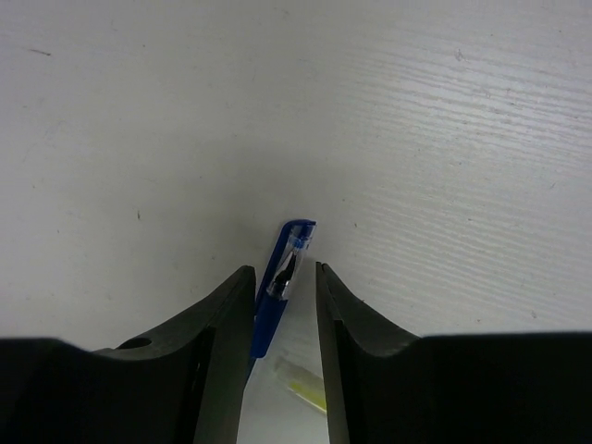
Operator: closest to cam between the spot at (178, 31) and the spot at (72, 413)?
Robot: spot at (72, 413)
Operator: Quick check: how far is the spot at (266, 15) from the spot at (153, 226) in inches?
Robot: 3.9
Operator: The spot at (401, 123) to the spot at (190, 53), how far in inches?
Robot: 3.5
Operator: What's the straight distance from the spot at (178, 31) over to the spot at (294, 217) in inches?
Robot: 3.5
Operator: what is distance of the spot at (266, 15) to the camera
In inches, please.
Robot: 5.5
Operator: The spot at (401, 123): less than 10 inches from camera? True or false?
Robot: True.
